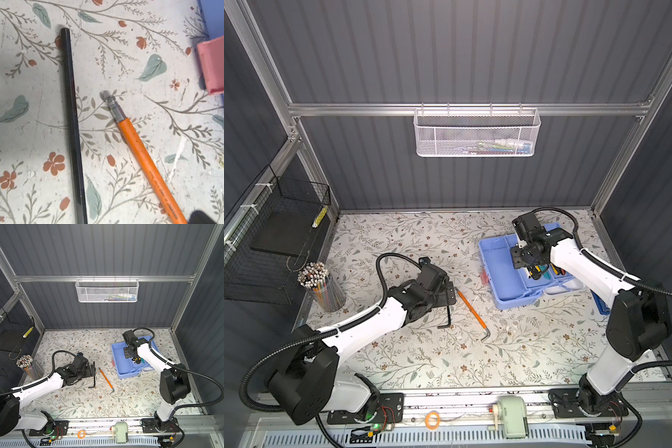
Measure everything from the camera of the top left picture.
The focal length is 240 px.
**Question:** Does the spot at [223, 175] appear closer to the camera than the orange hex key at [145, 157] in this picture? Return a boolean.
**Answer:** False

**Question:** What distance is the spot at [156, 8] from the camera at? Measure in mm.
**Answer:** 237 millimeters.

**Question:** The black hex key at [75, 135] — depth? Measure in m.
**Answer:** 0.185 meters.

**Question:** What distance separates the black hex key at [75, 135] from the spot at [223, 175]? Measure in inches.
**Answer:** 6.0 inches.

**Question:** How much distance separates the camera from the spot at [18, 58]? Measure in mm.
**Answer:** 176 millimeters.

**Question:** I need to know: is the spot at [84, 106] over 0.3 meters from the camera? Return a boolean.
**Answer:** False

